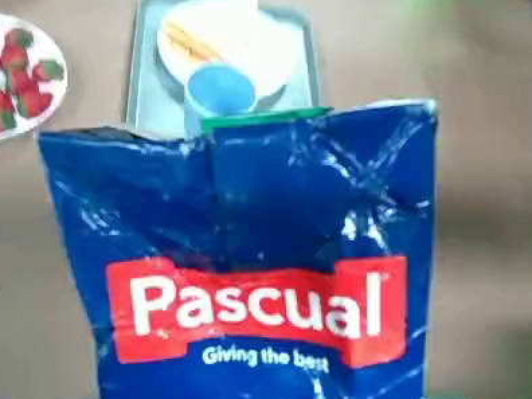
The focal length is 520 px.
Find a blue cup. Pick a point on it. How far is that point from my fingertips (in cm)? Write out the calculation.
Where the fingertips would meet: pixel (287, 358), depth ≈ 15.6 cm
Blue cup: pixel (219, 90), depth ≈ 60.2 cm
Ahead = object depth - fingertip depth = 60.2 - 15.6 = 44.6 cm
Right of the fingertips ≈ -10.2 cm
Down from the fingertips ≈ -16.4 cm
Total distance = sqrt(ahead^2 + right^2 + down^2) = sqrt(44.6^2 + (-10.2)^2 + (-16.4)^2) = 48.6 cm
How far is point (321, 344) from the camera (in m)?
0.085
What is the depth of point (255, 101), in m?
0.577
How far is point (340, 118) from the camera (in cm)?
7.8
